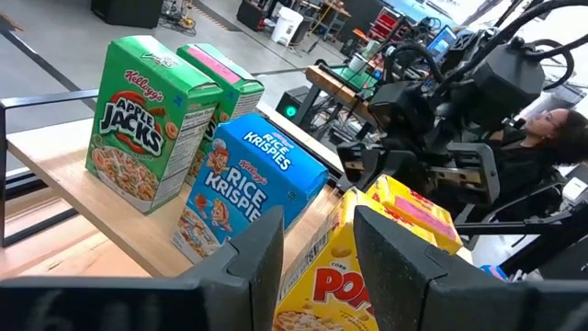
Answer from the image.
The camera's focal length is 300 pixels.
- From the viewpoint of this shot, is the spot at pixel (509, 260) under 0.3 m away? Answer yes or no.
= no
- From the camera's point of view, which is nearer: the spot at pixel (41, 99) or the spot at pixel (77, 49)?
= spot at pixel (41, 99)
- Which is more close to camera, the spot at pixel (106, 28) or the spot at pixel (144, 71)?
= spot at pixel (144, 71)
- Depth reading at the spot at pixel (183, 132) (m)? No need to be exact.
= 0.22
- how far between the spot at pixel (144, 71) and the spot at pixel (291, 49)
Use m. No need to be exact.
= 5.26
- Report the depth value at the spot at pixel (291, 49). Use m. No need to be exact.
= 5.09
